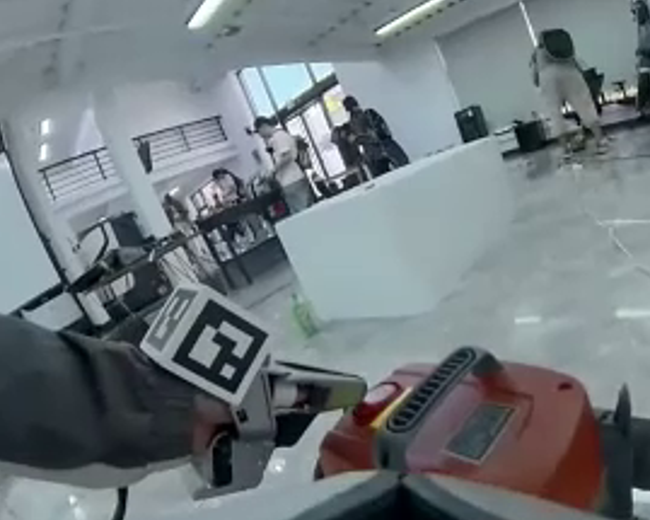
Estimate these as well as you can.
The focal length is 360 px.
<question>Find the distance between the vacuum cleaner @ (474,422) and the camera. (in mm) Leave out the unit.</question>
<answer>252</answer>
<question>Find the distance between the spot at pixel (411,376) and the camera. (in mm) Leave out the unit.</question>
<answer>379</answer>
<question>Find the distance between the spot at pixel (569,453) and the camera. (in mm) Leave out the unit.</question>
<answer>184</answer>
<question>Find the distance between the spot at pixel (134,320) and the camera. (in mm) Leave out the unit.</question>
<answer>3522</answer>
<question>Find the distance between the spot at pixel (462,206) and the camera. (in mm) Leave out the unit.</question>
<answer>1792</answer>
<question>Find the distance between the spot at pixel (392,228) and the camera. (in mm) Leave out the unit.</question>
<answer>1422</answer>
